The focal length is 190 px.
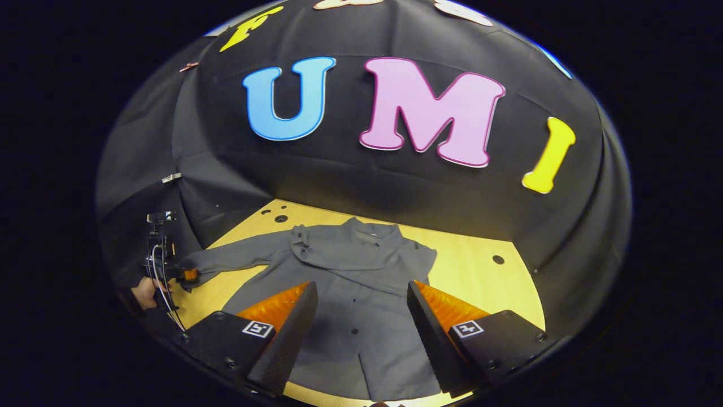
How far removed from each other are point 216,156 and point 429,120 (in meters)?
0.831

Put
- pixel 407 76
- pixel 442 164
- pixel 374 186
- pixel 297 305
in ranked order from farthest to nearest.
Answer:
1. pixel 374 186
2. pixel 442 164
3. pixel 407 76
4. pixel 297 305

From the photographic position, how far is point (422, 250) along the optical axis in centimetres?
54.7

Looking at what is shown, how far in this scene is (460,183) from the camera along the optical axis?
49.8 cm

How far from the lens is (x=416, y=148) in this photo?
1.498 ft

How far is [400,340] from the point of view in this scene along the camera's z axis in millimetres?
285

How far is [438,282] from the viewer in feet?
1.455

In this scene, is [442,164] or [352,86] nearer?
[352,86]

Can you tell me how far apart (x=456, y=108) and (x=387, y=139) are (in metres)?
0.215

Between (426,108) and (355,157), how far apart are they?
261 millimetres

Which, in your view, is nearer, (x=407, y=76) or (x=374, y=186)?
(x=407, y=76)

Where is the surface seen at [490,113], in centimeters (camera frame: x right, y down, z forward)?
(33.9, -28.6, 33.0)

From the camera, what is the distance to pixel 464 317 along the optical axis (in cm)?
7.7

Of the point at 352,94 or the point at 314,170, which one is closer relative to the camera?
the point at 352,94

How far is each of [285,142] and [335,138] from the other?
175 millimetres

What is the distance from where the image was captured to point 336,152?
0.520 metres

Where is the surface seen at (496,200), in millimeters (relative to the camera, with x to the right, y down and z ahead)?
(460, -30, 502)

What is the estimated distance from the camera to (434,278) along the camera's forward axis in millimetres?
458

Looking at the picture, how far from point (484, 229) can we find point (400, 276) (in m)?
0.423

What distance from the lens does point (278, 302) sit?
0.101 metres

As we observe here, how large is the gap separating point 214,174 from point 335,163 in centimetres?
59.2

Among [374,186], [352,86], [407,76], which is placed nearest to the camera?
[407,76]

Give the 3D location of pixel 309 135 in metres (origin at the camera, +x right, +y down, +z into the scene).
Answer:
(-0.161, -0.250, 0.489)
